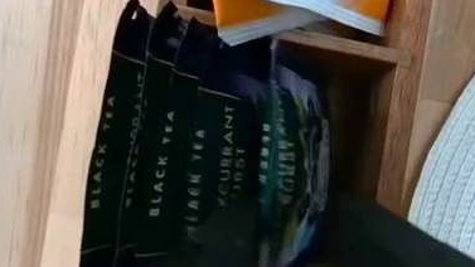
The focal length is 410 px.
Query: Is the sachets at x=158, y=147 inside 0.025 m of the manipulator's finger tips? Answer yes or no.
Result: no
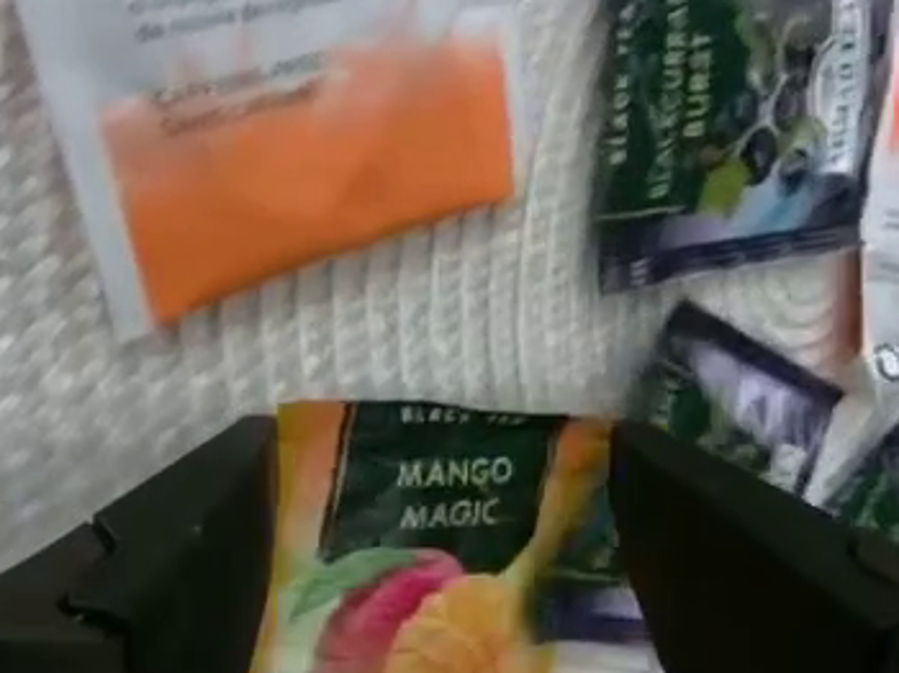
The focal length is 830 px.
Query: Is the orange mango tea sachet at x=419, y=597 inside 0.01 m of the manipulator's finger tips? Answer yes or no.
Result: no
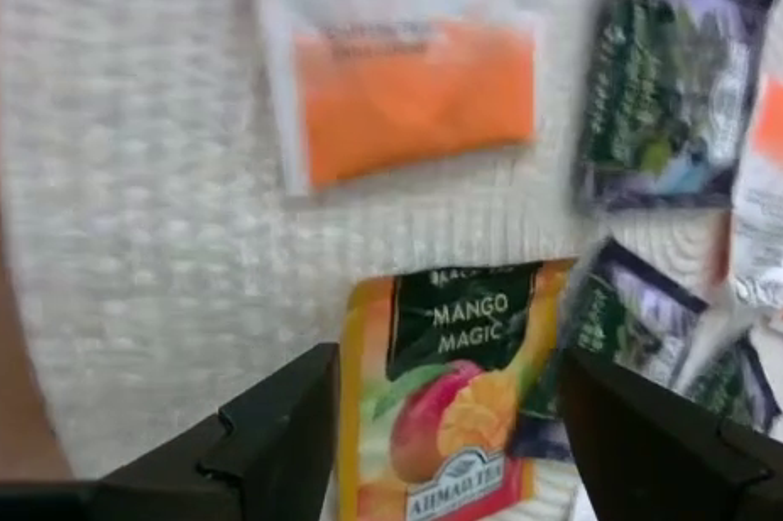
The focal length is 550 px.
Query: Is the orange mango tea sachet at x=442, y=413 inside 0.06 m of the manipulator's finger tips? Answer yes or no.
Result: yes
